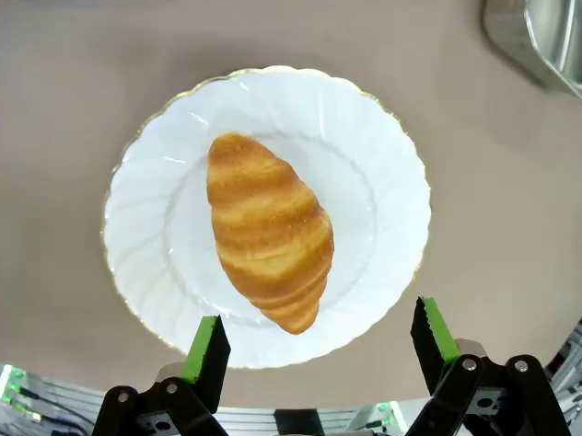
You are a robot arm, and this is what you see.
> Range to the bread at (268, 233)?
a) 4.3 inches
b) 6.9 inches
b) 6.9 inches
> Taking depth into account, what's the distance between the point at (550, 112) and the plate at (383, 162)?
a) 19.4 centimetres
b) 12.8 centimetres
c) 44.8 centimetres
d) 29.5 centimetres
a) 19.4 centimetres
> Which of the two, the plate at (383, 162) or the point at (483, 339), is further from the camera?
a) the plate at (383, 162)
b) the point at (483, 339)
b) the point at (483, 339)
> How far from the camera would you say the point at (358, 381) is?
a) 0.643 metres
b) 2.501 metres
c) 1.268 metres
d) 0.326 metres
d) 0.326 metres
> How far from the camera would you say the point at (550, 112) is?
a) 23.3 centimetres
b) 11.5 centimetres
a) 23.3 centimetres
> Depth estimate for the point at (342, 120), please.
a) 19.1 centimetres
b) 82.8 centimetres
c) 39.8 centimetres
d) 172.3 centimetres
a) 19.1 centimetres
